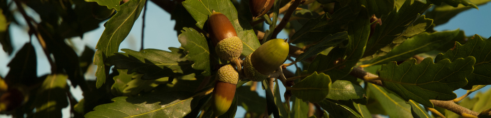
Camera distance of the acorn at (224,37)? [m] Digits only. 0.202
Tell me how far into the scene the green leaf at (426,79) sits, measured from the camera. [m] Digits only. 0.204
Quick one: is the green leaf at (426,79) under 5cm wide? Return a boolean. True
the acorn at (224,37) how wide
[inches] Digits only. 0.6
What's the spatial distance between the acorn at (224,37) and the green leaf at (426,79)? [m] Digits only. 0.119
